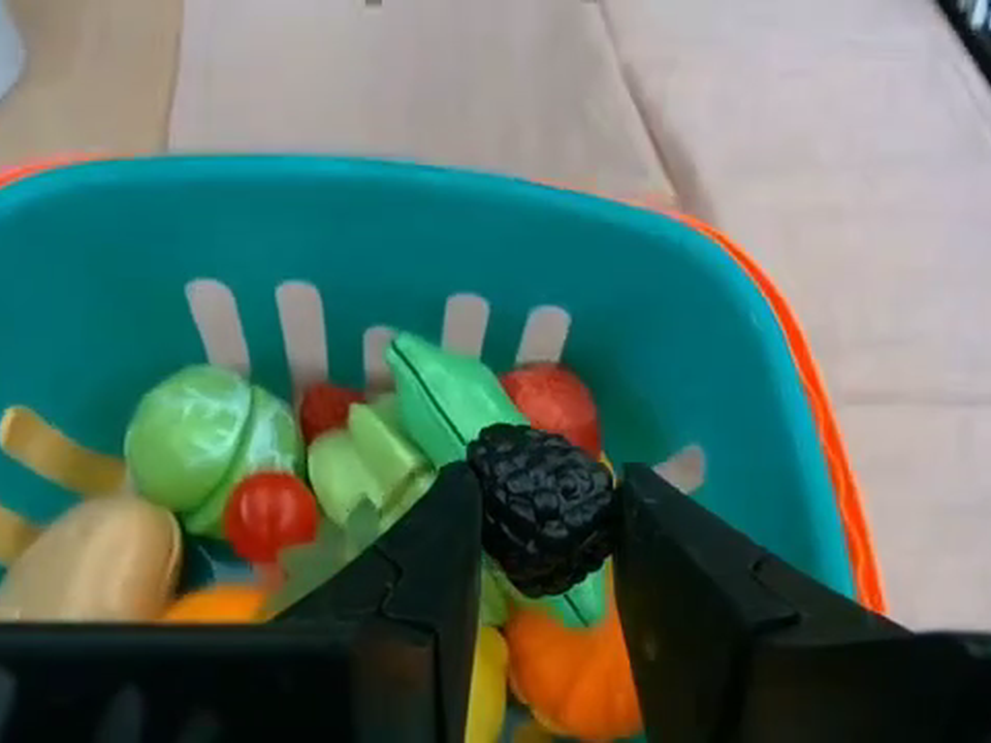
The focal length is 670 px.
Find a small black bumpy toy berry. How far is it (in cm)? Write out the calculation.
Location: (548, 486)
Endpoints: (532, 430), (562, 590)
Apparent span = √((562 - 532)² + (590 - 430)²) = 163 px
Physical span ≈ 2.7 cm
Distance from the camera = focal length × physical span / apparent span = 670 × 2.7 / 163 = 11.1 cm
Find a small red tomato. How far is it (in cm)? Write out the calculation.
Location: (271, 514)
Endpoints: (228, 538), (309, 491)
Apparent span = √((309 - 228)² + (538 - 491)²) = 94 px
Physical span ≈ 2.5 cm
Distance from the camera = focal length × physical span / apparent span = 670 × 2.5 / 94 = 17.8 cm
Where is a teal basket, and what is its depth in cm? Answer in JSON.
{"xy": [34, 316], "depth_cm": 18.0}
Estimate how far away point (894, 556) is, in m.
0.253
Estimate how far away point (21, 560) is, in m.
0.180
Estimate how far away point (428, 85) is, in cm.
34.1
